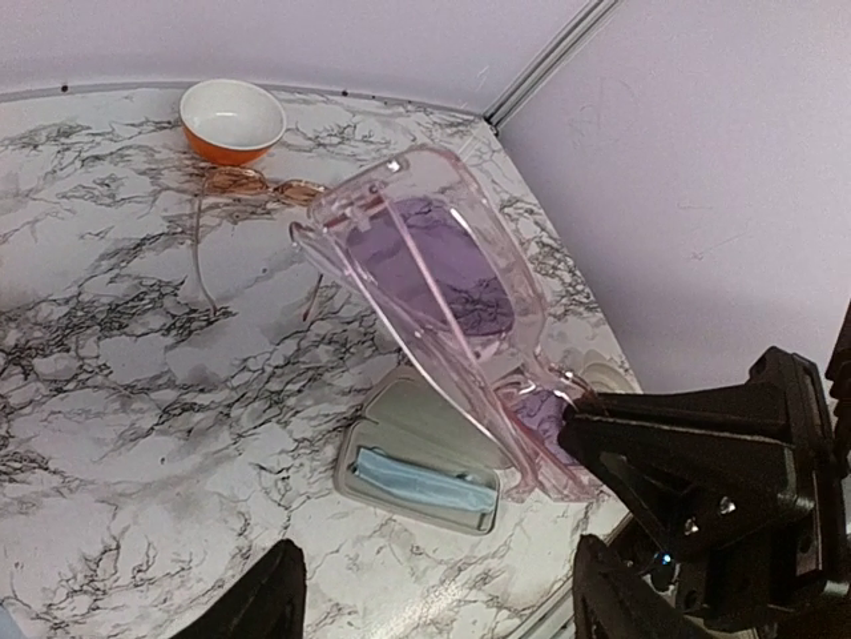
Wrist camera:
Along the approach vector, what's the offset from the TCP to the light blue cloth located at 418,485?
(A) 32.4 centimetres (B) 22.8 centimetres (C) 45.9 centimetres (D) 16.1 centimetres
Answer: B
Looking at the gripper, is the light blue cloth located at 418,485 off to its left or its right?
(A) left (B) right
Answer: A
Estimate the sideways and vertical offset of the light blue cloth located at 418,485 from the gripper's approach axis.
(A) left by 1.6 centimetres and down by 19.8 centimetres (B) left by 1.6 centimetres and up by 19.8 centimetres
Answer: A
